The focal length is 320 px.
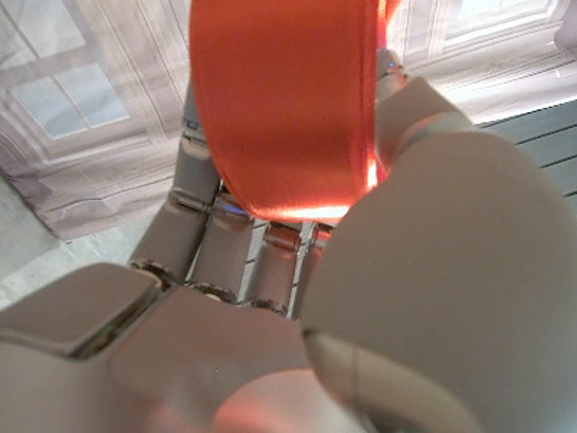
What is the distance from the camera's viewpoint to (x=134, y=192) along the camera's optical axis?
0.814 meters

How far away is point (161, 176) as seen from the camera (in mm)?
797

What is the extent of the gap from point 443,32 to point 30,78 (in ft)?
2.739

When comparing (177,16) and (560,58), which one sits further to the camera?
(560,58)

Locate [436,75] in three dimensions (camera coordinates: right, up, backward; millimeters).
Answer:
(352, 307, -767)

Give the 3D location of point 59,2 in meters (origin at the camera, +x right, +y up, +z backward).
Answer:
(-0.378, 0.327, -0.550)

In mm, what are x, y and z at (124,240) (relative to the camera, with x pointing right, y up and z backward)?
(-642, -91, -1260)

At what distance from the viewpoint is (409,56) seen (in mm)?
732

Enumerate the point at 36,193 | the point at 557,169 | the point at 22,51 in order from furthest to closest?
the point at 557,169 > the point at 36,193 > the point at 22,51

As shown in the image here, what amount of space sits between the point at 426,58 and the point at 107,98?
2.290 ft

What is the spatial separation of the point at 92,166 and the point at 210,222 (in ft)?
2.554

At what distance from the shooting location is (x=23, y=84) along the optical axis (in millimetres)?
617

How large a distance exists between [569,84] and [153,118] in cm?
105.2

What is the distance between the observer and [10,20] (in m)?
0.554

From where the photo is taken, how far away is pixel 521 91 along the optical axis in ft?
2.742

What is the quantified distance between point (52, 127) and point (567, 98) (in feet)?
4.212

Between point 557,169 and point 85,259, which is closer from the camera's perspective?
point 85,259

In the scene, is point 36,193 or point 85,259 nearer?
point 36,193

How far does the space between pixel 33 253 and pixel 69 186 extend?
186mm

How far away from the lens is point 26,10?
0.549m

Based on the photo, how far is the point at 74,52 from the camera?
601mm

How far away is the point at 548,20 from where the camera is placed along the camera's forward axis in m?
0.732

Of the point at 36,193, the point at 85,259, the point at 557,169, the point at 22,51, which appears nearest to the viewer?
the point at 22,51
